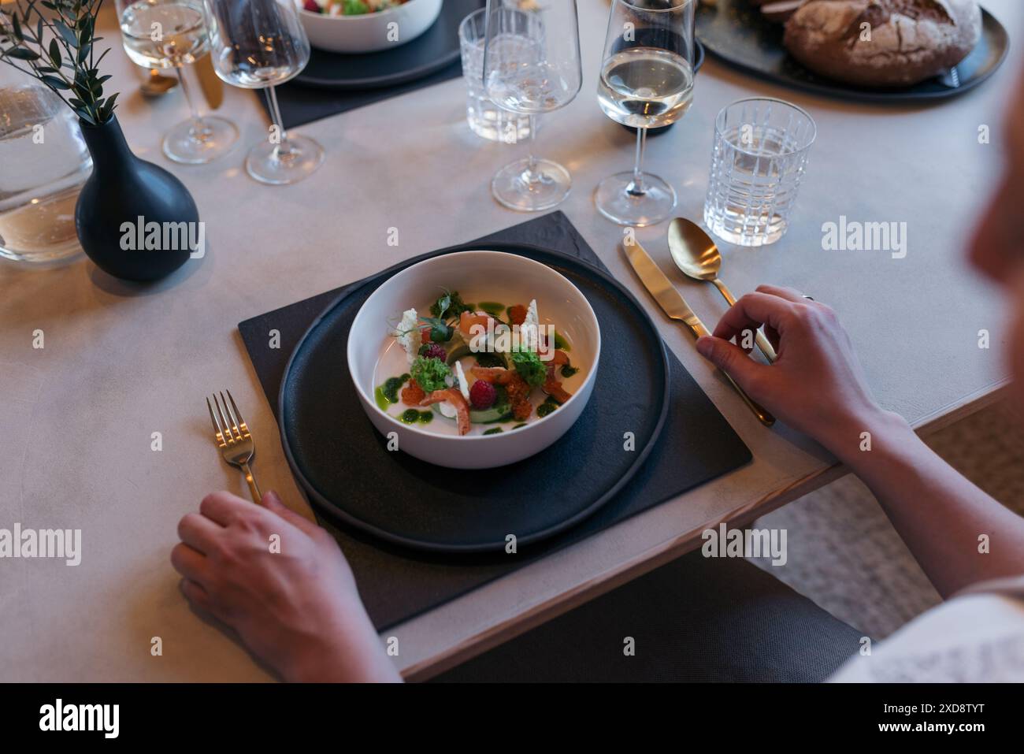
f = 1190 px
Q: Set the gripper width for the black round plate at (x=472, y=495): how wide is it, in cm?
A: 26.9
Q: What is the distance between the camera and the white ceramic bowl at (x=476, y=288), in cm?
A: 92.8
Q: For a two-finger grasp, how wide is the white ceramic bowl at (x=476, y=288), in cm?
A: 18.9
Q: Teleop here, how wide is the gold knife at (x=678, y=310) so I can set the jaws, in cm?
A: 1.8
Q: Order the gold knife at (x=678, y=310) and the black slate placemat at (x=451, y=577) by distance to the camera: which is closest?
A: black slate placemat
